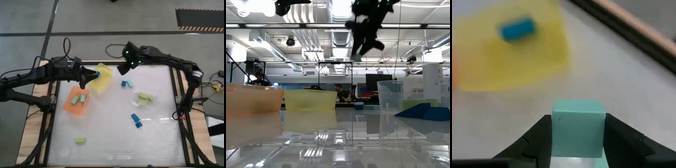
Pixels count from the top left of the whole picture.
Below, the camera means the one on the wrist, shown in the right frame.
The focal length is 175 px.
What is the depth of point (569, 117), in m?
0.099
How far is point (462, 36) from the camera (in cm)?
29.7
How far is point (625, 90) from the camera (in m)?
0.290
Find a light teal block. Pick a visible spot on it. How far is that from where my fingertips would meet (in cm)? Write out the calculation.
Where the fingertips would meet: at (581, 124), depth ≈ 10.9 cm
Light teal block: at (577, 127), depth ≈ 10.0 cm
Ahead = object depth - fingertip depth = 10.0 - 10.9 = -0.9 cm
Right of the fingertips ≈ -0.3 cm
Down from the fingertips ≈ 0.0 cm
Straight-line distance = √(ahead² + right² + down²) = √((-0.9)² + (-0.3)² + 0.0²) = 0.9 cm
